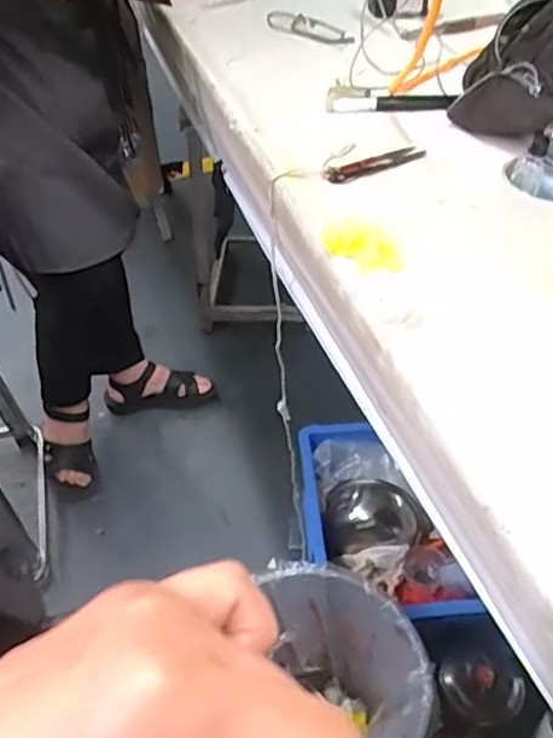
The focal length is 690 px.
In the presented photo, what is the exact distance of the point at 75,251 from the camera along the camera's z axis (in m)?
1.012

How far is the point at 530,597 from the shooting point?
357mm

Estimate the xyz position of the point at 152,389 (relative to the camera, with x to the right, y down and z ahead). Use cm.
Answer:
(-26.4, 4.4, 147.3)

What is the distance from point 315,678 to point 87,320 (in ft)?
2.222

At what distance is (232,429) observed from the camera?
1.482 metres

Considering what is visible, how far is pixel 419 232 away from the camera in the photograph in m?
0.549

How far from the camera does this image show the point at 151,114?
1.738 m

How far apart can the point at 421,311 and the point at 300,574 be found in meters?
0.495

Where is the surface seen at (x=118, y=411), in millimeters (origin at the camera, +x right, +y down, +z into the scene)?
(-339, 91, 1483)

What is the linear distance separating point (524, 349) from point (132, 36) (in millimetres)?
1270

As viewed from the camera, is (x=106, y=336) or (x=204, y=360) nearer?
(x=106, y=336)

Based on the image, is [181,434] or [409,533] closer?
[409,533]

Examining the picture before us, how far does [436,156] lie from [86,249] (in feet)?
1.831

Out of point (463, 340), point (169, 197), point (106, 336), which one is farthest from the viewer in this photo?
point (169, 197)

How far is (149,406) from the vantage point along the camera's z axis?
58.53 inches

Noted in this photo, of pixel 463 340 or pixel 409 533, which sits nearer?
pixel 463 340

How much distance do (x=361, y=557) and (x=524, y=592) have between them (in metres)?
0.723

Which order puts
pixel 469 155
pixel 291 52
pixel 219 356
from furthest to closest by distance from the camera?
pixel 219 356 > pixel 291 52 > pixel 469 155

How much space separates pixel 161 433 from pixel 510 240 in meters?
1.060

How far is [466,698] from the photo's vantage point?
3.169ft

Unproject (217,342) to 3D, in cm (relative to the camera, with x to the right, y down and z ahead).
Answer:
(-14.3, -6.4, 168.8)

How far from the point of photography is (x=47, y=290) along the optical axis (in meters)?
1.029

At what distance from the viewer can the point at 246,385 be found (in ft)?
4.767
